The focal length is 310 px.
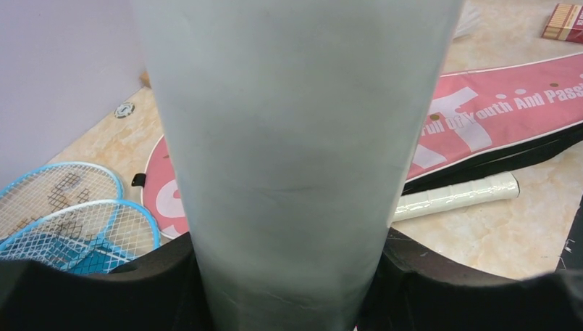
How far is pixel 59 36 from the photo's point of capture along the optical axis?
19.56 inches

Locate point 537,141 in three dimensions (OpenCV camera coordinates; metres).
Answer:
(0.291, -0.029, 0.364)

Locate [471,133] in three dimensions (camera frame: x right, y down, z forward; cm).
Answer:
(22.1, -3.9, 38.0)

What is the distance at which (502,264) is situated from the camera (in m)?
0.313

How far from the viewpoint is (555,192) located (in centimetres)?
34.4

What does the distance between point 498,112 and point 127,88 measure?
2.069 feet

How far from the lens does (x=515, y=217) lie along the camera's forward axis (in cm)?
33.8

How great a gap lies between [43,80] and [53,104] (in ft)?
0.137

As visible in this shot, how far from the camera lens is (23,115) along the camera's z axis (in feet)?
1.645

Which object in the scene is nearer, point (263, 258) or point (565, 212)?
point (263, 258)

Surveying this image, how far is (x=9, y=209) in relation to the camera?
1.603ft

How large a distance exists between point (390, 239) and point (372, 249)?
21 mm

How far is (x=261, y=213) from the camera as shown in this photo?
2.60 inches

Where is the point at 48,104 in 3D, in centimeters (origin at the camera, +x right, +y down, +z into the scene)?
(-40.8, -10.2, 52.2)

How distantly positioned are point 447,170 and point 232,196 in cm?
36.2

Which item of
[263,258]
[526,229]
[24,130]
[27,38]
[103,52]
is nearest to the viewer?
[263,258]

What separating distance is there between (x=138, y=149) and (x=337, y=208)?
533 millimetres

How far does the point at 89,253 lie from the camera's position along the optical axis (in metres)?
0.397

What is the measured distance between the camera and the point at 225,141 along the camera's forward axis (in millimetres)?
58

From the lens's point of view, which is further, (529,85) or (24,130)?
(24,130)

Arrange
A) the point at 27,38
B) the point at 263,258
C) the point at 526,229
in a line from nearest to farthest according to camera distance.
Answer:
the point at 263,258, the point at 526,229, the point at 27,38

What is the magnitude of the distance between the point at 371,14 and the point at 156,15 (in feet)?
0.112

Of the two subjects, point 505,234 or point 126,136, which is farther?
point 126,136
